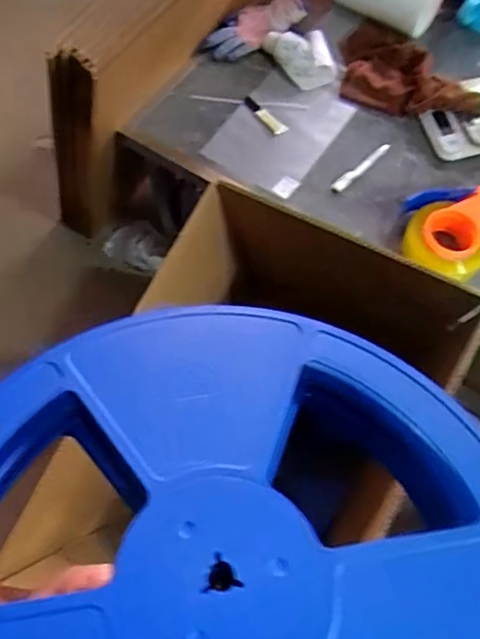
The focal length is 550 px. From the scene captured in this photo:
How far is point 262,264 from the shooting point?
698 mm

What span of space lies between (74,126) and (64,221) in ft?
1.41

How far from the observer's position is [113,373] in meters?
0.34

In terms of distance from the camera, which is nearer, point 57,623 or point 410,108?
point 57,623

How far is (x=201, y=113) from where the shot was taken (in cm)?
96.9

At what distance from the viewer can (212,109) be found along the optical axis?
3.183 feet

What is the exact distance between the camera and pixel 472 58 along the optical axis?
1076 mm

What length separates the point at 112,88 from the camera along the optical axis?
32.74 inches

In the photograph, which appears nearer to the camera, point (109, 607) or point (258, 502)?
point (109, 607)

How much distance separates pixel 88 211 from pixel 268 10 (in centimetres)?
54.5

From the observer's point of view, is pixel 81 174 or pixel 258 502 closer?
pixel 258 502

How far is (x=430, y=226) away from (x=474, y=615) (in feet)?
2.12

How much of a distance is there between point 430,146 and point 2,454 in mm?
847

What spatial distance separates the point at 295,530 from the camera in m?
0.28

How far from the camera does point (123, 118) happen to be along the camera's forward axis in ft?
3.05

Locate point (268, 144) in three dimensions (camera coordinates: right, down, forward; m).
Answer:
(0.049, -0.306, 0.947)

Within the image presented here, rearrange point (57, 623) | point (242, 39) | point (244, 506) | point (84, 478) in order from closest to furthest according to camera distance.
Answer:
1. point (57, 623)
2. point (244, 506)
3. point (84, 478)
4. point (242, 39)

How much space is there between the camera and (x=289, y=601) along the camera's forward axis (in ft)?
0.86

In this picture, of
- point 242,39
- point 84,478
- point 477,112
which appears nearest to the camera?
point 84,478

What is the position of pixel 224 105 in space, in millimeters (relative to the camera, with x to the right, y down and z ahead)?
(-27, -385, 968)

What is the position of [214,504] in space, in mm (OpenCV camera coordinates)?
(-13, 95, 287)

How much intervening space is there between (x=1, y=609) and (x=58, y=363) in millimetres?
134

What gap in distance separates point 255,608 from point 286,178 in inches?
30.07
